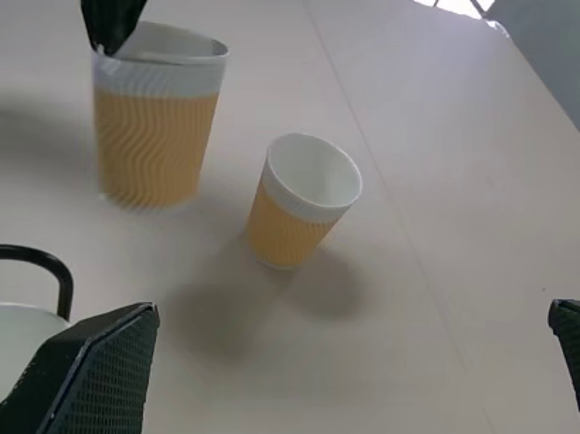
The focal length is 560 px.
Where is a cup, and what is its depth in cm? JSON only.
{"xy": [158, 87], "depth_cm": 26.2}
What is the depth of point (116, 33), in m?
0.250
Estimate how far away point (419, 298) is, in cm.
46.3
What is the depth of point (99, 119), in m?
0.279
